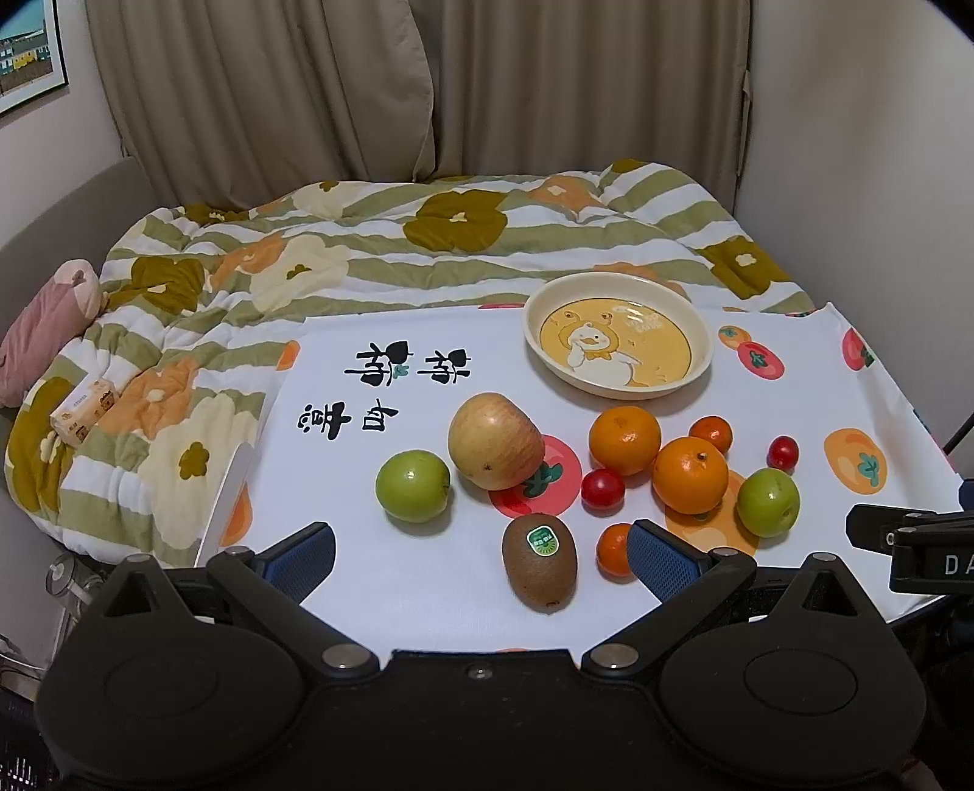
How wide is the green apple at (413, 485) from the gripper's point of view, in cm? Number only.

5.4

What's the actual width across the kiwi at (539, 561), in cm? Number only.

4.7

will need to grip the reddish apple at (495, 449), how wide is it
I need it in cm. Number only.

7.1

